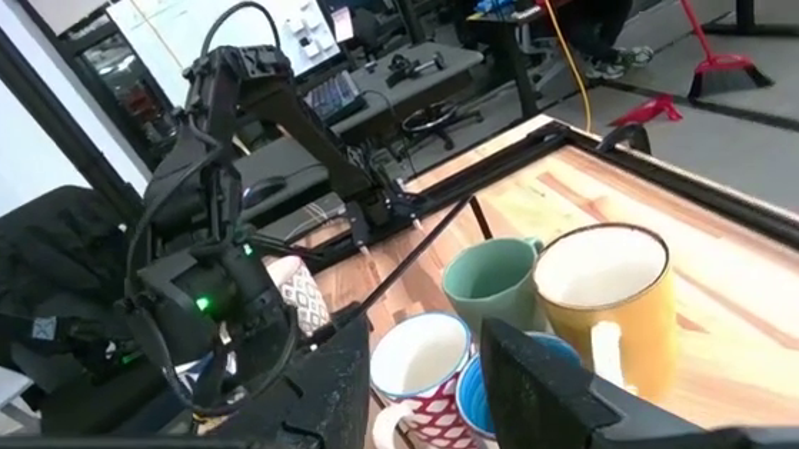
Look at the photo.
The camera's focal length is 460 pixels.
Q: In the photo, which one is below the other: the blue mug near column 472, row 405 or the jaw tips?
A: The blue mug near column 472, row 405
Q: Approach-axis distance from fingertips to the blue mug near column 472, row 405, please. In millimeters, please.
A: Approximately 168mm
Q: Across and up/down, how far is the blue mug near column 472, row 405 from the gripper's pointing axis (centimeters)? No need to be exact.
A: 5cm right, then 15cm down
